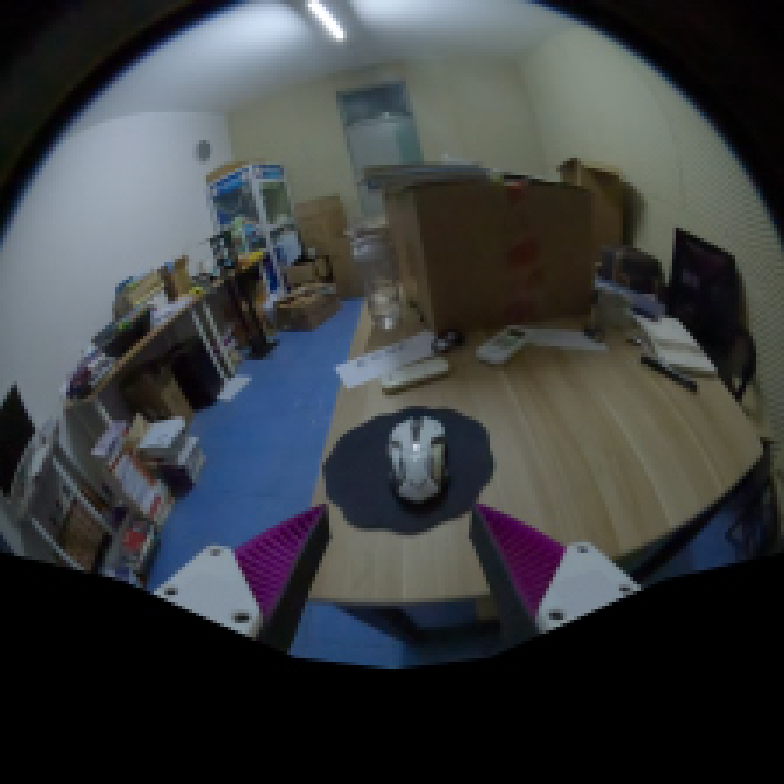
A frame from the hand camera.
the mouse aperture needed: 6.4 cm
